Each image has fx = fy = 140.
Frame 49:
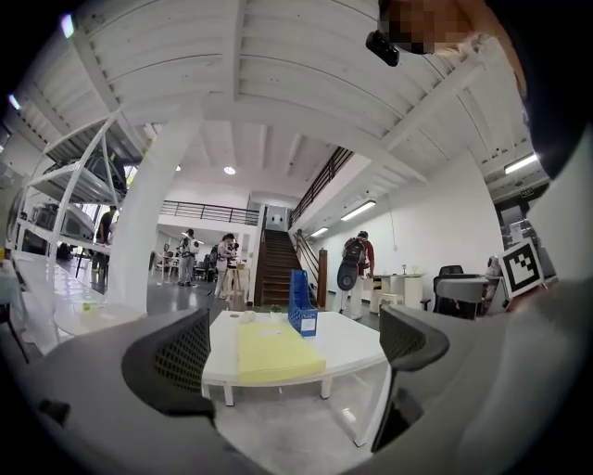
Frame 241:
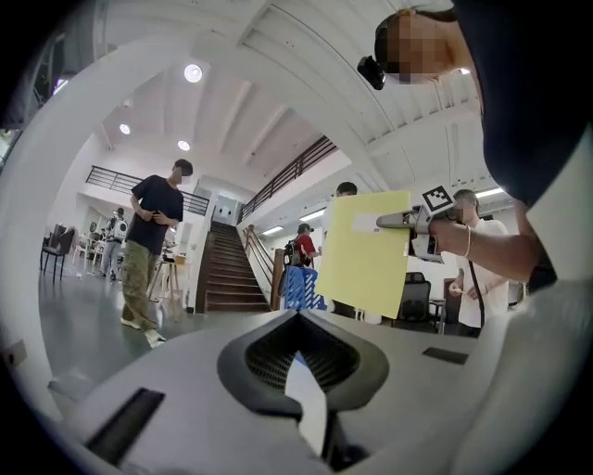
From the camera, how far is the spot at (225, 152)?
6.08 m.
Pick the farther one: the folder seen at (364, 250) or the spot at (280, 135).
The spot at (280, 135).
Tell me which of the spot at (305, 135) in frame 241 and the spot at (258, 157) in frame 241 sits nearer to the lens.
The spot at (305, 135) in frame 241.
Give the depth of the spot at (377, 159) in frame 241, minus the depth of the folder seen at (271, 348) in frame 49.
1.54 m.
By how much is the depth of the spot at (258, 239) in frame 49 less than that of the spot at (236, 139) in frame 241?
2.48 m.
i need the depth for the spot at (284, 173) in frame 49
7.59 m.
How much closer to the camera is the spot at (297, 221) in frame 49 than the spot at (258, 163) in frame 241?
1.26 m.
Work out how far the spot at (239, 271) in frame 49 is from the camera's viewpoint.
2.74 m.
